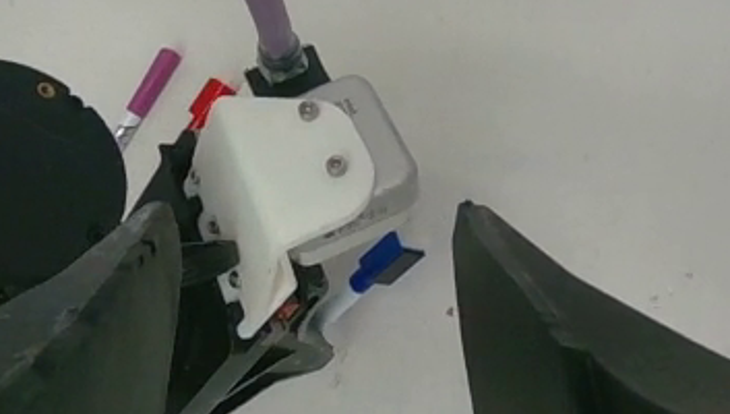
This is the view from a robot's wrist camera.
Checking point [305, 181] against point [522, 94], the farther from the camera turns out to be point [522, 94].
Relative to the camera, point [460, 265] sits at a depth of 143 millimeters.
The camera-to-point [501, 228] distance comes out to 131 millimeters.
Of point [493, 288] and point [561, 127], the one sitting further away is point [561, 127].
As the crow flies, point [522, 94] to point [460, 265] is 288 millimeters.
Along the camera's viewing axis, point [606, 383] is 77 millimeters out.
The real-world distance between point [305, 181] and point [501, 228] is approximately 119 millimeters.
